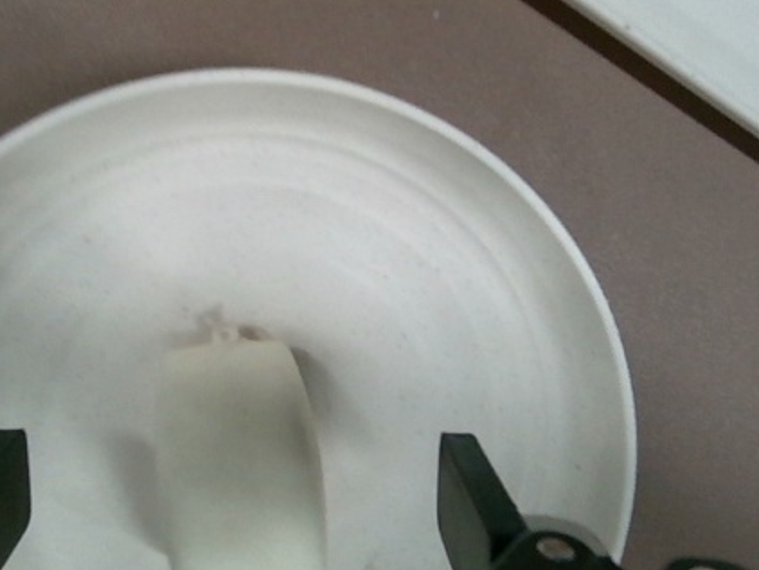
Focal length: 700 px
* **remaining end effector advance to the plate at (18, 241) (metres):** 0.007
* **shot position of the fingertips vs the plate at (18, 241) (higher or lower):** lower
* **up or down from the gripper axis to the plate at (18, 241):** up
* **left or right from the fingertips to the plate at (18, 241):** left
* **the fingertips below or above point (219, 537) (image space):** above
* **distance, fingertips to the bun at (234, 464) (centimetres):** 1.0
